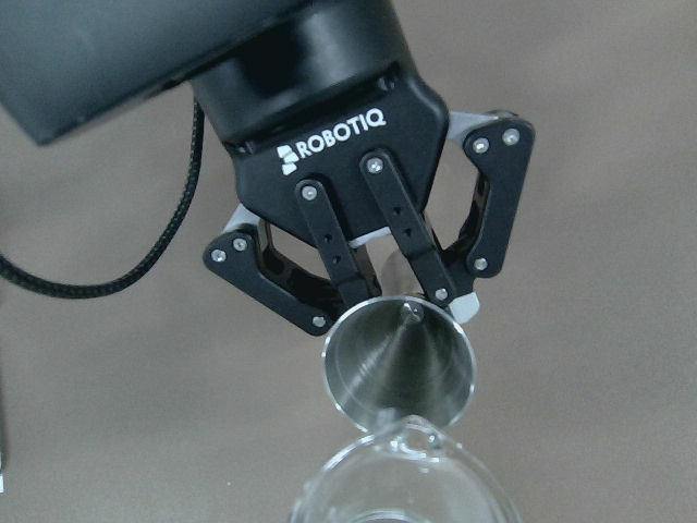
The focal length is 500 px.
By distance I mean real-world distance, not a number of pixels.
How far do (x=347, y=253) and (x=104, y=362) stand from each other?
0.903 feet

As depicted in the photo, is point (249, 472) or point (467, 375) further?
point (249, 472)

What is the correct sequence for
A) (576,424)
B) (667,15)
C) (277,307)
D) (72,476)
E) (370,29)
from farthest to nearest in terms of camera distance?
(72,476) > (667,15) > (576,424) > (277,307) > (370,29)

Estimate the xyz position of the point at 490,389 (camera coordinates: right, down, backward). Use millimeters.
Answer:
(88, 81, -315)

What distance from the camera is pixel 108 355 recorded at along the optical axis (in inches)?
14.63

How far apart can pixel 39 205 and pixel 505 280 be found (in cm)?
36.3

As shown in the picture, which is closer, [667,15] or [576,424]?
[576,424]

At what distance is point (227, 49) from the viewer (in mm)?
91

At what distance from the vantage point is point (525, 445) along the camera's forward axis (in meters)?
0.307

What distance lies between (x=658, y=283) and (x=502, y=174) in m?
0.198

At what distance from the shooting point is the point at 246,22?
0.087 meters

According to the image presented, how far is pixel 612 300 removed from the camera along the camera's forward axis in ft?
1.013

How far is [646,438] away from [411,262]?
0.216 metres

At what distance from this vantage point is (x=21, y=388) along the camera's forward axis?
0.383 meters

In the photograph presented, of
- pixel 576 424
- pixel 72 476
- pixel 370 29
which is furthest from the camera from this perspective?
pixel 72 476

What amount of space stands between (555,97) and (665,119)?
0.068 metres

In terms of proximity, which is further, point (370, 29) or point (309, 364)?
point (309, 364)

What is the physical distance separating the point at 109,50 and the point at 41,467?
15.23 inches

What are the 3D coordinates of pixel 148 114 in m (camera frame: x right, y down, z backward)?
(-0.157, -0.113, -0.394)

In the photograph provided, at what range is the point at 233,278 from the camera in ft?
0.623

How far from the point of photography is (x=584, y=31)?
1.102ft

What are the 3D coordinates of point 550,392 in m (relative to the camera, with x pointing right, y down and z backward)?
(0.123, 0.081, -0.308)

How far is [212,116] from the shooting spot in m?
0.160
